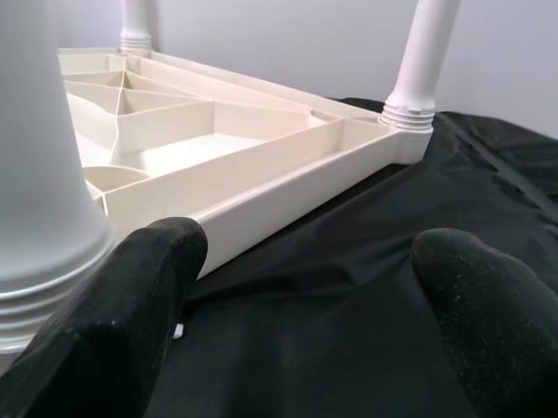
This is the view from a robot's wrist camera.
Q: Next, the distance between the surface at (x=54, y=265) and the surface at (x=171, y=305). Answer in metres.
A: Around 0.057 meters.
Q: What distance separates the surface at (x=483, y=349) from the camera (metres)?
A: It's 0.069 meters away.
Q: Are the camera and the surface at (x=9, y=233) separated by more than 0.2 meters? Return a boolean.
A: false
